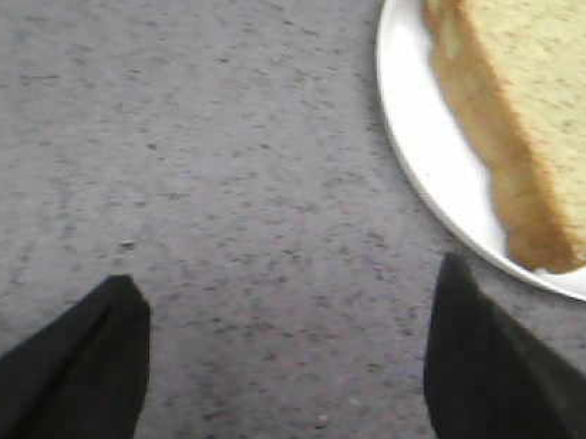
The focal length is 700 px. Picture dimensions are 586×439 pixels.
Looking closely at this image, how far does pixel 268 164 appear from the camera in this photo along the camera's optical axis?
25.8 cm

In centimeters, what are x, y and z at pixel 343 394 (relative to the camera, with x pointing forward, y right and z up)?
(23.4, 1.7, -5.7)

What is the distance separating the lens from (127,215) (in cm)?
23.9

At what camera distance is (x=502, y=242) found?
263mm

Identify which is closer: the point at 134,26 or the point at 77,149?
the point at 77,149

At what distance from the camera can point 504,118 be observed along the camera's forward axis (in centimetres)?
24.8

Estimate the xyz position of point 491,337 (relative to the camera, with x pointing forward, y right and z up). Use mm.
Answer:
(103, 29, -17)

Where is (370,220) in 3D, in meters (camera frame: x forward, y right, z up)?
(0.259, 0.029, 0.000)

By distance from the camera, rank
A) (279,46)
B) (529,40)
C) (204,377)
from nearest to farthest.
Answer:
(204,377), (529,40), (279,46)

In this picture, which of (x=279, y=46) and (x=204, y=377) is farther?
(x=279, y=46)

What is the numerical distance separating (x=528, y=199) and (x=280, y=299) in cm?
9.4

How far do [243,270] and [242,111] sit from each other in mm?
63

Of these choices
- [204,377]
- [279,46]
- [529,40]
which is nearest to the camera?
[204,377]

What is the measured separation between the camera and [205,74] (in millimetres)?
266

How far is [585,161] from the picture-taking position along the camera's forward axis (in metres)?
0.242

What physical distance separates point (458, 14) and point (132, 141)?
0.425 ft

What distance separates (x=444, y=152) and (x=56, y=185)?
5.68 inches

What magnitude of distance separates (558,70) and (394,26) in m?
0.066

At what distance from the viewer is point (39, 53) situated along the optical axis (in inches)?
9.97

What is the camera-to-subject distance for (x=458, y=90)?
0.268m

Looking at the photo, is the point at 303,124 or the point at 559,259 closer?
the point at 559,259

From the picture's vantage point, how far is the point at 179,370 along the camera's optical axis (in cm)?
22.6

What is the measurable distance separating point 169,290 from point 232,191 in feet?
0.139
